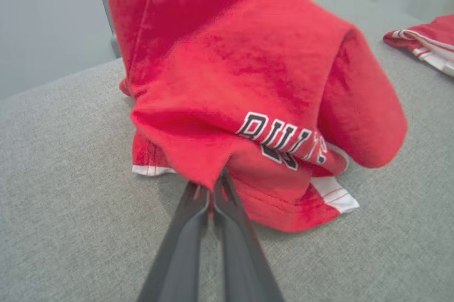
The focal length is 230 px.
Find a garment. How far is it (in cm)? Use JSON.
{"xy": [254, 84], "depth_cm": 10.3}
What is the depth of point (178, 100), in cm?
10.1
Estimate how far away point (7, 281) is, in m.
0.136
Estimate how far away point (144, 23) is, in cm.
10.5
